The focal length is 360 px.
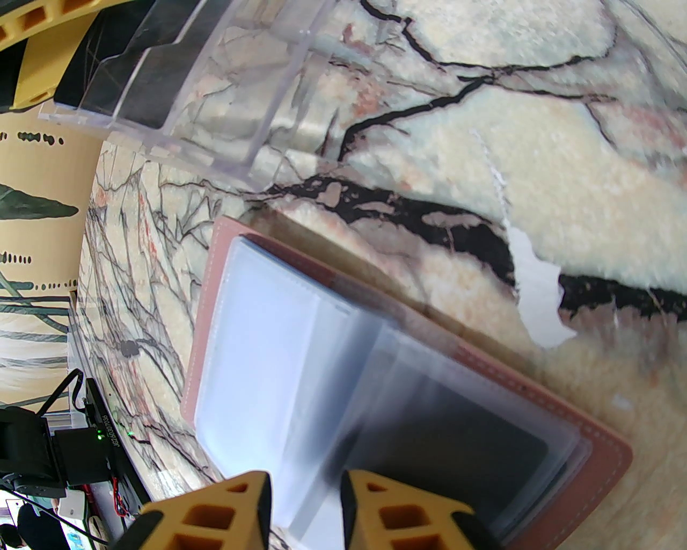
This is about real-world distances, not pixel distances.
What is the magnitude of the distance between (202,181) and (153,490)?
241 mm

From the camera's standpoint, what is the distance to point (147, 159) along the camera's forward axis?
0.246 m

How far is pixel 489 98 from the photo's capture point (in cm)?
7.9

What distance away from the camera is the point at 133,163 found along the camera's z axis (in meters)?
0.272

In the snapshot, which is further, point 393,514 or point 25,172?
point 25,172

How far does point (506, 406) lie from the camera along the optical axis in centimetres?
7.1

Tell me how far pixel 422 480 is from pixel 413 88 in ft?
0.373

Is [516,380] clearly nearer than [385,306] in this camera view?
Yes

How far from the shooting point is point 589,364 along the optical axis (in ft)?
0.200

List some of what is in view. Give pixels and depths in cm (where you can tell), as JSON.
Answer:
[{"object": "clear box", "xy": [214, 108]}, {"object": "dark card", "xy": [456, 446], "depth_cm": 7.9}]

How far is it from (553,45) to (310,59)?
0.096m

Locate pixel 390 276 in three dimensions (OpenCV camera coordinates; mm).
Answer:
(23, 0, 101)

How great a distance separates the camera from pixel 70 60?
0.097 metres

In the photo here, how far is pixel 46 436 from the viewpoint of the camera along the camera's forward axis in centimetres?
25.0

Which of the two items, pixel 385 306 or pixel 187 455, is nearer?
pixel 385 306

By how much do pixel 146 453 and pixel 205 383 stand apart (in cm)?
15.5

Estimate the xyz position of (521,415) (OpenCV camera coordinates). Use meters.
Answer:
(0.050, 0.032, 0.068)

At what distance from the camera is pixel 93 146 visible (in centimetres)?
44.0
